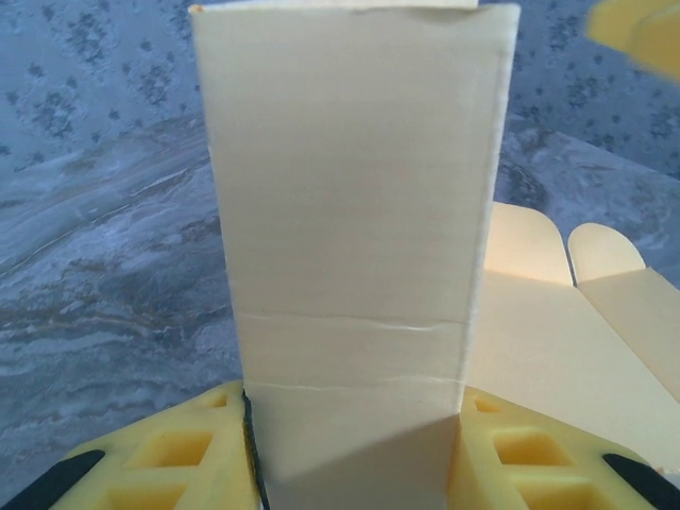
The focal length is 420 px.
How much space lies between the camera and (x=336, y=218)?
0.06 meters

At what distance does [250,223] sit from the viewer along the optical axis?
0.06 meters

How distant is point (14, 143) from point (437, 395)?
20.34 inches

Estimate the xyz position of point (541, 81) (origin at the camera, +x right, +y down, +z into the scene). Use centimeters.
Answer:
(29.0, -25.8, 61.1)

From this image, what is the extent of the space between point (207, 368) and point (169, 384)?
0.03 metres

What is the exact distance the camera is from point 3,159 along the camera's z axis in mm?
421

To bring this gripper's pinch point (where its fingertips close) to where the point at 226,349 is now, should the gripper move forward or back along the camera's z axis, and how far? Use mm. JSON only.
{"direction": "forward", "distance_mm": 203}

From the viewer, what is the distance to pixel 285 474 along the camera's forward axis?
0.08 meters

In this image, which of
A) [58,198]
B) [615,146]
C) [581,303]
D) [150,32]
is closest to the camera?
[581,303]

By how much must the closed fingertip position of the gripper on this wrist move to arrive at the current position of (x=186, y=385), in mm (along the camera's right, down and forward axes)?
(-106, 51, 181)

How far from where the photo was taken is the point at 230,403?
0.08 m

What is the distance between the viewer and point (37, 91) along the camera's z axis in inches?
16.29

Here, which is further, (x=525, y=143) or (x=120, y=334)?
(x=525, y=143)

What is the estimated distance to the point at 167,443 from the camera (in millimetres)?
68

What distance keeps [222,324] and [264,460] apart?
24.8 cm

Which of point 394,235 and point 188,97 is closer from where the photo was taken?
point 394,235

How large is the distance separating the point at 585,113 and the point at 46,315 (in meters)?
0.68

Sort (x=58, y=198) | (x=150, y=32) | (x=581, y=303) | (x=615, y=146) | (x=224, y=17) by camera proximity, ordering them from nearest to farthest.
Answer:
(x=224, y=17) < (x=581, y=303) < (x=58, y=198) < (x=150, y=32) < (x=615, y=146)

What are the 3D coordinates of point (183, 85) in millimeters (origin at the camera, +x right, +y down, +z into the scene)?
(-207, -218, 530)

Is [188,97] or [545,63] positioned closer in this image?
[188,97]

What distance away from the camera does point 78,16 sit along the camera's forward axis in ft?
1.34

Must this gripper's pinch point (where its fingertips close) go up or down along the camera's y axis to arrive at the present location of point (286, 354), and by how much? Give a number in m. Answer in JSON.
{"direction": "up", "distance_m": 0.018}

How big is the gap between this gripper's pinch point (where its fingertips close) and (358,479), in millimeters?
16

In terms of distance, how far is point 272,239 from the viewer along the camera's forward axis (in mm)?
63

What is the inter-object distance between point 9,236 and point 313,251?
408 mm

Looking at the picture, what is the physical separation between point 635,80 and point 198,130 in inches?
22.11

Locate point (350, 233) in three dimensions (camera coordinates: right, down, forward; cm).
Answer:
(0.1, -0.3, 6.2)
